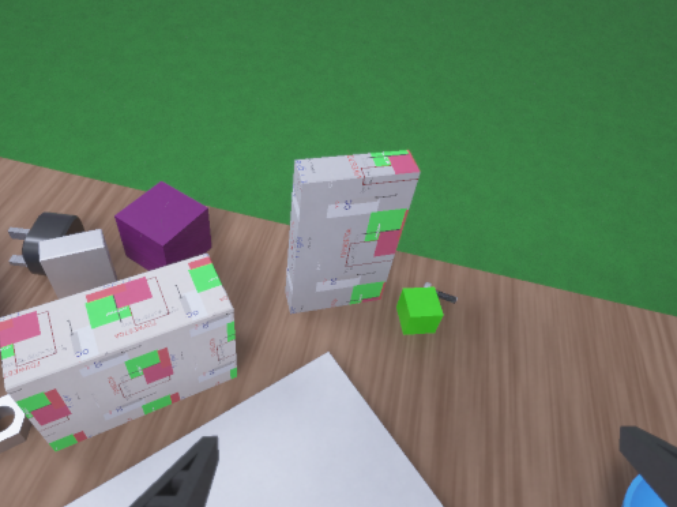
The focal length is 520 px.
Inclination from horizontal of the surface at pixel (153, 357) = 90 degrees
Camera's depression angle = 50 degrees
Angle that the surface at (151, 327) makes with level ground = 2 degrees
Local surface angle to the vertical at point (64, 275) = 0 degrees
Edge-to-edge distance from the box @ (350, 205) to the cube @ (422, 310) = 1.3 centimeters
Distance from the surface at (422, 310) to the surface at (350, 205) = 10.6 centimeters
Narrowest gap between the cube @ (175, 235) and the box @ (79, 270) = 1.7 centimeters
